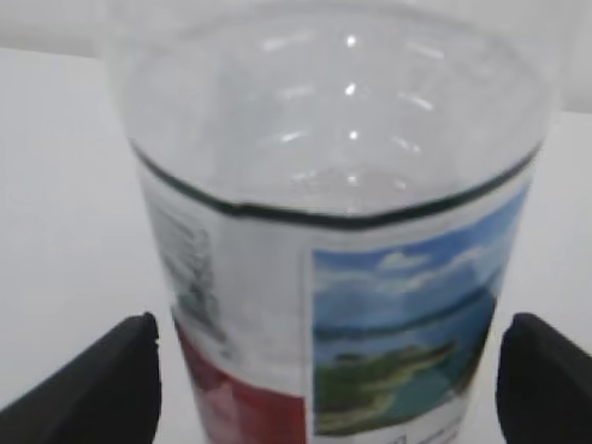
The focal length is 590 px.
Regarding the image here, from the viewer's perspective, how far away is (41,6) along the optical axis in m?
0.393

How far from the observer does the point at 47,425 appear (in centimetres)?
7.9

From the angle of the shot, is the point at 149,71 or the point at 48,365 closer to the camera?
the point at 48,365

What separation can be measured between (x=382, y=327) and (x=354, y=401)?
18 mm

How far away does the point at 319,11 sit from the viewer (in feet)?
1.141

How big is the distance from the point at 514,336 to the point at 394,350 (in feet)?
0.102

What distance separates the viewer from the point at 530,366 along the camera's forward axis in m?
0.097

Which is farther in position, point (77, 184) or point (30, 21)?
point (30, 21)

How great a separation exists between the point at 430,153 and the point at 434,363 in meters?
0.222

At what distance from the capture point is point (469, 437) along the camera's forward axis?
0.179 metres

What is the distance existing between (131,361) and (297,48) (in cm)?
29.7

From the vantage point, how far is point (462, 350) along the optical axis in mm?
94

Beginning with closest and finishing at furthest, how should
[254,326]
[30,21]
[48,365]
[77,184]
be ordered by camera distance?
[254,326], [48,365], [77,184], [30,21]

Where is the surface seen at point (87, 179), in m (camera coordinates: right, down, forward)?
(-0.099, -0.020, 0.288)

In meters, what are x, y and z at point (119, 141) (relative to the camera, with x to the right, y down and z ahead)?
(-0.091, -0.042, 0.313)

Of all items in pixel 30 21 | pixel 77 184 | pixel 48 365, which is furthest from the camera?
pixel 30 21

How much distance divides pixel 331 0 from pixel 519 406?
290 mm

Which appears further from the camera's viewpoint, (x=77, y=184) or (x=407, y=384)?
(x=77, y=184)

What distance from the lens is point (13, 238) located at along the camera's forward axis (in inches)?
10.16

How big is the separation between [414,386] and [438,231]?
0.550ft

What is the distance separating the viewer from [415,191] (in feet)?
0.903

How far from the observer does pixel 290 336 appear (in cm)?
8.3

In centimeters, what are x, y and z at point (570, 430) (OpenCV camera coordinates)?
(4.0, 3.0, 8.4)
